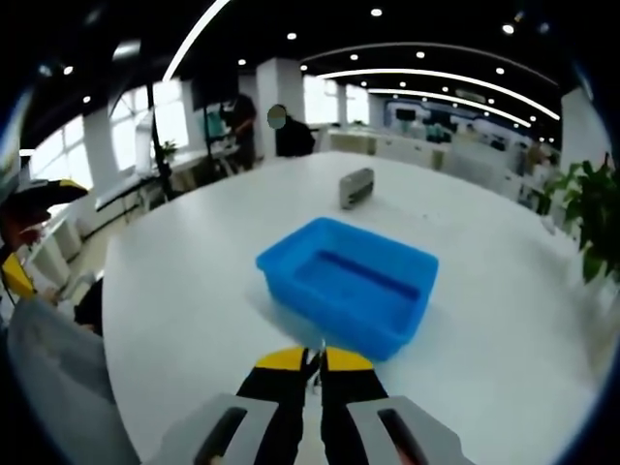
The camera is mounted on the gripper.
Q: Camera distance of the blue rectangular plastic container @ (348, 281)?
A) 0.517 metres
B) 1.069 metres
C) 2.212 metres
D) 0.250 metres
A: D
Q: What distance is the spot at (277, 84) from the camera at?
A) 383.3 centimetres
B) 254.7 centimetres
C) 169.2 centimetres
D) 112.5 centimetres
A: B
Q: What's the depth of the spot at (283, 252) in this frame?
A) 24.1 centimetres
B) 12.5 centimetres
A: A
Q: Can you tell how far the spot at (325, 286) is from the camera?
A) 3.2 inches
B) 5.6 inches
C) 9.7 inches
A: C
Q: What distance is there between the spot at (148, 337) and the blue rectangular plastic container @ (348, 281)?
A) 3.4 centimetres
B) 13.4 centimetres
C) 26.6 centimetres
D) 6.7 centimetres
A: C
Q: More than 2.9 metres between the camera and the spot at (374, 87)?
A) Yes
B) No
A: A
